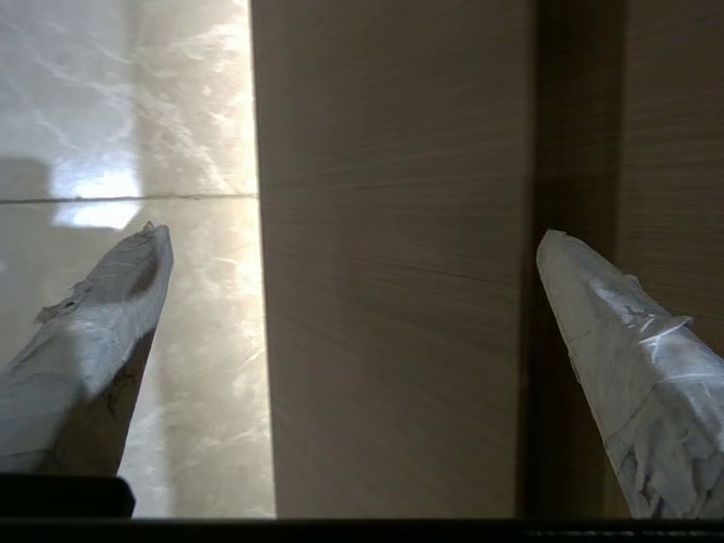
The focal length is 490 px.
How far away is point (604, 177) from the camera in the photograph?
14.2 centimetres

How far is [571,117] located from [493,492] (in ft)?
0.43

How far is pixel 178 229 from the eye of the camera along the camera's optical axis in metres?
0.56

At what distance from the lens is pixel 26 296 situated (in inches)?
18.89

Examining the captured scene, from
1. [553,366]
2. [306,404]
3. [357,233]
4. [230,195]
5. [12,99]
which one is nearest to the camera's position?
[553,366]

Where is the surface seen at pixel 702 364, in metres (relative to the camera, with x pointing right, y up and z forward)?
(0.052, -0.014, 0.080)

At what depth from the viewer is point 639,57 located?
13.1cm

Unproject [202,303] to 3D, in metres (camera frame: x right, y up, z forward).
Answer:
(-0.196, -0.039, 0.579)

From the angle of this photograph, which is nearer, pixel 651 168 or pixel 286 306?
pixel 651 168

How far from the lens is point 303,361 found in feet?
1.09

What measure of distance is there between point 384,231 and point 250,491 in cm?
53.5

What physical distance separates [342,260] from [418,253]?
0.229ft

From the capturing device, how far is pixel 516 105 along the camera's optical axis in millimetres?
165

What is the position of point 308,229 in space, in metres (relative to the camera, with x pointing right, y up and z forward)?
(-0.036, 0.027, 0.310)

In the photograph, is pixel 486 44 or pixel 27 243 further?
pixel 27 243

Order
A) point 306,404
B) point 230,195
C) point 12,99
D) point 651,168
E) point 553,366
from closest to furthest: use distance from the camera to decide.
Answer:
point 651,168, point 553,366, point 306,404, point 12,99, point 230,195

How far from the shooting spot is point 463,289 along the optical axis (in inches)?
7.68

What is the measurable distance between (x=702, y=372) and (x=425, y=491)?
0.520ft

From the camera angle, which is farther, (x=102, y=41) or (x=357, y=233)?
(x=102, y=41)

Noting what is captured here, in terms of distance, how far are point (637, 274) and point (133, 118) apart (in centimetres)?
53.0

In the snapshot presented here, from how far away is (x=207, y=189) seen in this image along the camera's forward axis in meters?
0.57

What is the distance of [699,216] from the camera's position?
122mm

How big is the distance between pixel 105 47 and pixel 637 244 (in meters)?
0.55
